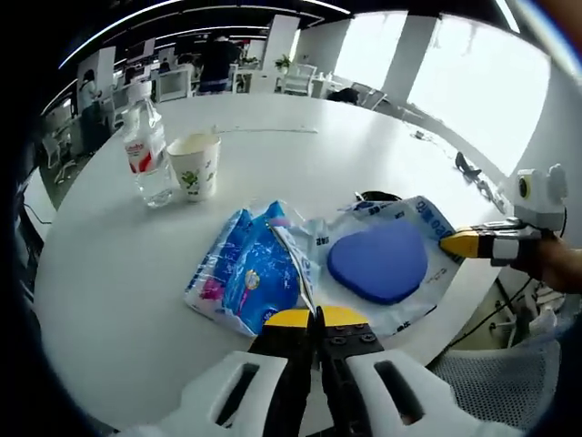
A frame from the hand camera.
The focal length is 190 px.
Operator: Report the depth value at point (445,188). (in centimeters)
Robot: 48.6 centimeters
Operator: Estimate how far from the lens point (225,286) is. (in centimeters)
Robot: 17.1 centimeters
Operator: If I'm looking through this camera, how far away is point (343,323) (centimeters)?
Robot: 8.4 centimeters
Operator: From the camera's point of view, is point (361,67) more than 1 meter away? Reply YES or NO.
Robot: YES
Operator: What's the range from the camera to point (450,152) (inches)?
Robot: 40.3 inches
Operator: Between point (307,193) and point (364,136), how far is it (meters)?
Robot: 0.435 meters
